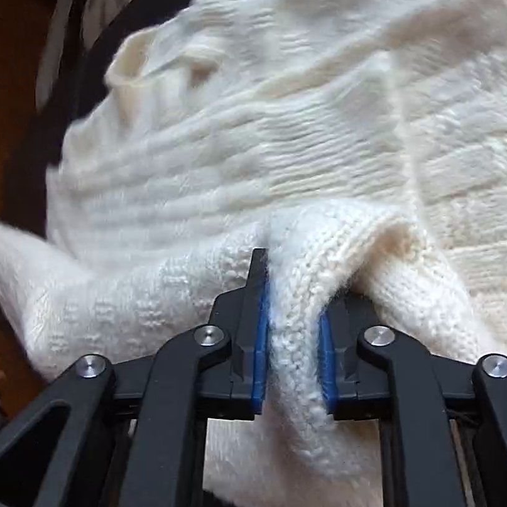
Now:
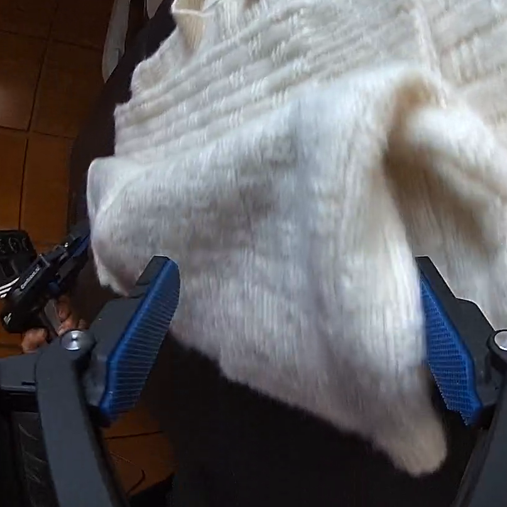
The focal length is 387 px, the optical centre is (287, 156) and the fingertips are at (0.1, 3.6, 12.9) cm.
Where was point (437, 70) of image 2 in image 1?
[420, 220]
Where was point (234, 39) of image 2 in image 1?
[177, 131]
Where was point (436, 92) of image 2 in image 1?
[416, 248]
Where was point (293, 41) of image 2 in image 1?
[250, 155]
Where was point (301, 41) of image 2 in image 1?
[259, 157]
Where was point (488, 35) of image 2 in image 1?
[486, 192]
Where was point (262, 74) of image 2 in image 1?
[213, 184]
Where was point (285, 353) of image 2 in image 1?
[250, 467]
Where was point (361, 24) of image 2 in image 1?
[334, 152]
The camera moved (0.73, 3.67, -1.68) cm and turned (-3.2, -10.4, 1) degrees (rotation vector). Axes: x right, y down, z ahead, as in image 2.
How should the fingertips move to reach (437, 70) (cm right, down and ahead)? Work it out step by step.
Same point in image 1: (420, 220)
Lens distortion: too large to triangulate
Depth by eye: about 13.8 cm
Right of the camera: about 5.8 cm
Down from the camera: about -3.3 cm
Offset = (right, down, depth) - fingertips = (5.8, -3.3, 13.8) - (0.1, 3.6, 12.9) = (5.7, -6.9, 0.9) cm
Between the fingers? no
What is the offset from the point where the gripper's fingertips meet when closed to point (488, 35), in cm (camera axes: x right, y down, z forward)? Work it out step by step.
Same point in image 1: (486, 192)
Lens distortion: too large to triangulate
Depth by eye: about 12.3 cm
Right of the camera: about 7.4 cm
Down from the camera: about -4.4 cm
Offset = (right, down, depth) - fingertips = (7.4, -4.4, 12.3) - (0.1, 3.6, 12.9) = (7.3, -8.0, -0.6) cm
Between the fingers? no
